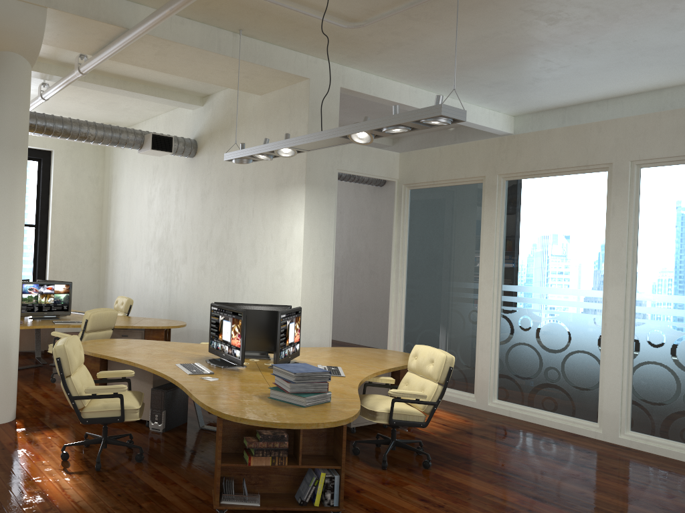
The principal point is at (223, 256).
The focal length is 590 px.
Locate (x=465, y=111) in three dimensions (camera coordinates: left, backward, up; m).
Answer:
(-1.86, -4.57, 1.12)

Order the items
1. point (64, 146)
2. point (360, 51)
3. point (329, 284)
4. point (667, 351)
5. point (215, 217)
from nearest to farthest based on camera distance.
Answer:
point (667, 351), point (360, 51), point (329, 284), point (215, 217), point (64, 146)

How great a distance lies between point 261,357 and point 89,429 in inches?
72.9

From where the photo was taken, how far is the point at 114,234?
1281cm

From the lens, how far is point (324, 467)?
398cm

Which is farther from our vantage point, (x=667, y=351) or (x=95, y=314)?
(x=95, y=314)

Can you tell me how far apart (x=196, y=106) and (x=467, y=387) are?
6.00 meters

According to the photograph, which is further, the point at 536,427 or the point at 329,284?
the point at 329,284

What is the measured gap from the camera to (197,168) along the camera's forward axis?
32.8 ft

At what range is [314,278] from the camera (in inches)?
307

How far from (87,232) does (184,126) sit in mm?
4085

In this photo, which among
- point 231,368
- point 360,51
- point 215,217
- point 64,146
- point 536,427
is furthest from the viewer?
point 64,146

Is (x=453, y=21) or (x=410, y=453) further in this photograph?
(x=453, y=21)

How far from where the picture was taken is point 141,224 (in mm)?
11722

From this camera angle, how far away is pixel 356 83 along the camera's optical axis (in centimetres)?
816

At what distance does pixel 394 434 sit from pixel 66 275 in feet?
30.3

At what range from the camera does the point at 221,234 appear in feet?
30.5

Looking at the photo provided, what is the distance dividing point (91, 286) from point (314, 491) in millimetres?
10004

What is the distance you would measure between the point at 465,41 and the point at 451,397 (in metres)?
4.46

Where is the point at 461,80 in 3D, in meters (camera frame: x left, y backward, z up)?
(-3.38, -8.44, 2.51)

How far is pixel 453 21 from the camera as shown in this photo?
6440mm

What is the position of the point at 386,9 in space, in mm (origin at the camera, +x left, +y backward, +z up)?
(-1704, -6226, 2594)

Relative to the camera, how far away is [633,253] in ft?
20.1
